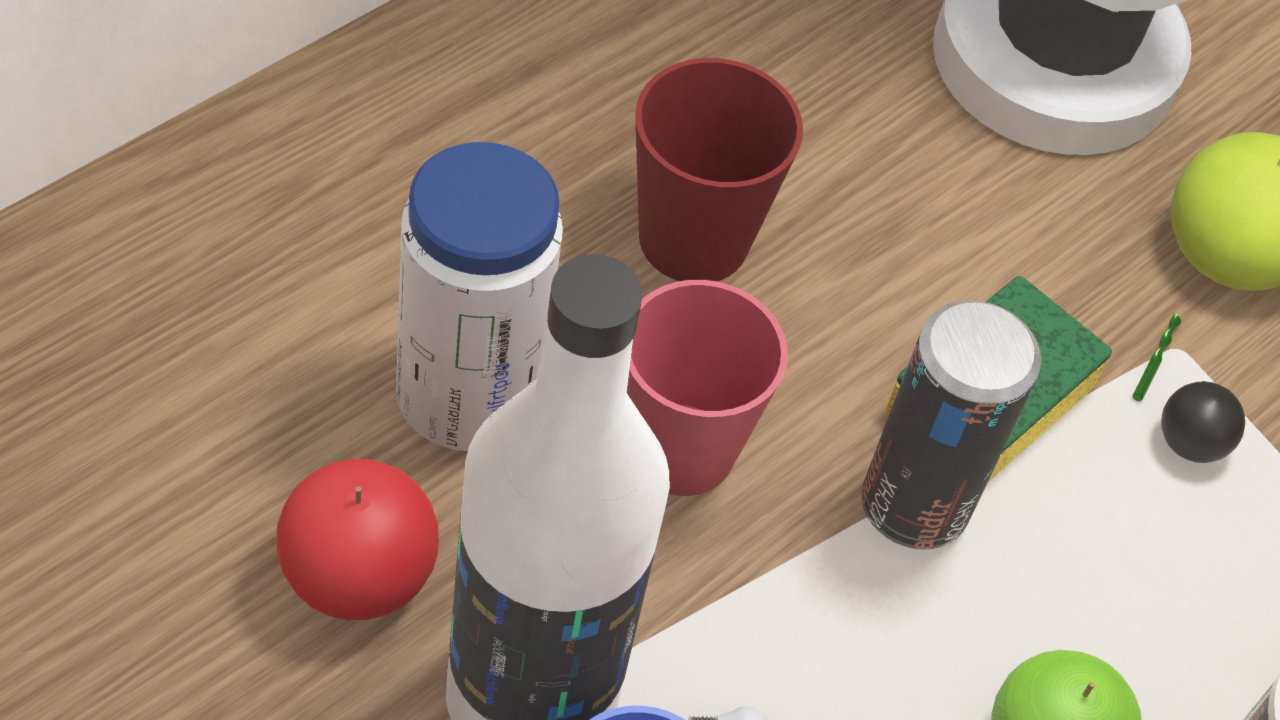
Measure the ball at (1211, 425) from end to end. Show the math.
Actual span ≈ 3.8 cm
Edge pixels: (1166, 404), (1240, 440)
Apparent span = sqrt((1240 - 1166)^2 + (440 - 404)^2) = 82 px
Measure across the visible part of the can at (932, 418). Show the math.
Actual span ≈ 5.2 cm
Edge pixels: (893, 403), (1003, 447)
Apparent span = sqrt((1003 - 893)^2 + (447 - 403)^2) = 118 px
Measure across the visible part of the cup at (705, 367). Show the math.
Actual span ≈ 10.4 cm
Edge pixels: (676, 495), (725, 284)
Apparent span = sqrt((725 - 676)^2 + (495 - 284)^2) = 217 px
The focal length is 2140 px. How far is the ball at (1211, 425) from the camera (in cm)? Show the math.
Depth = focal length * actual span / apparent span = 2140 * 3.8 / 82 = 99.2 cm
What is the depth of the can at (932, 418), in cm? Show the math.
Depth = focal length * actual span / apparent span = 2140 * 5.2 / 118 = 94.3 cm
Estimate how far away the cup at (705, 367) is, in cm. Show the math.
Depth = focal length * actual span / apparent span = 2140 * 10.4 / 217 = 102.6 cm
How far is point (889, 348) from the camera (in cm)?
107.1
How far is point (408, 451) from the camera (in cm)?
100.6
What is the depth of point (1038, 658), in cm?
92.6
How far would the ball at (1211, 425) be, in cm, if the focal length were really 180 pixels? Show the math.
Depth = focal length * actual span / apparent span = 180 * 3.8 / 82 = 8.3 cm
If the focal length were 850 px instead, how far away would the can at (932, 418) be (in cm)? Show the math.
Depth = focal length * actual span / apparent span = 850 * 5.2 / 118 = 37.5 cm
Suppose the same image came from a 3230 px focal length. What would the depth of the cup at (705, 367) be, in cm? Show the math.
Depth = focal length * actual span / apparent span = 3230 * 10.4 / 217 = 154.8 cm
